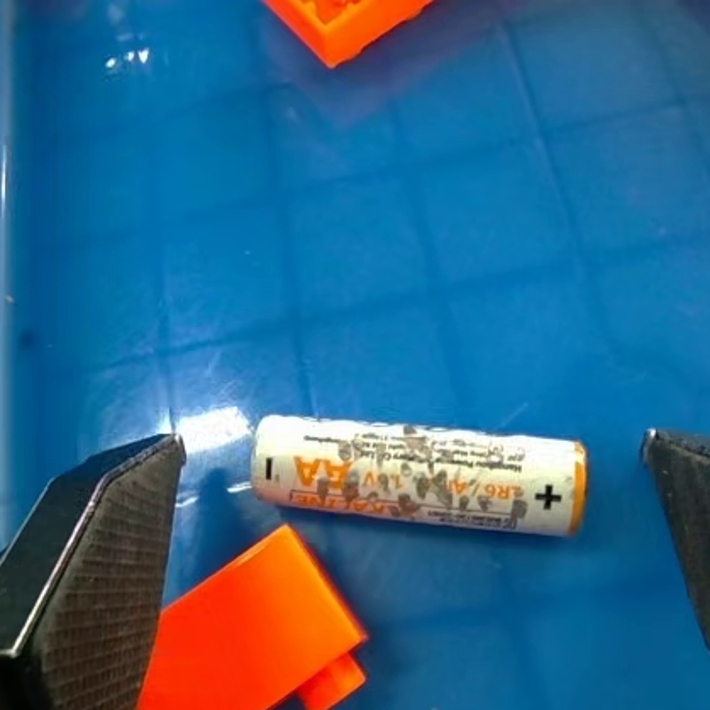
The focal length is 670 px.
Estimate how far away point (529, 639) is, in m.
0.104
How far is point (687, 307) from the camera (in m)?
0.118
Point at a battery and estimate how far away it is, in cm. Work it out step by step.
Position in the image: (410, 473)
Endpoints: (253, 456), (585, 491)
Span in pixels = √((585 - 253)² + (491 - 456)²) = 334 px
Physical span ≈ 5.0 cm
Depth = focal length · physical span / span in pixels = 670 · 5.0 / 334 = 10.0 cm
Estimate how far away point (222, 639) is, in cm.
9.7
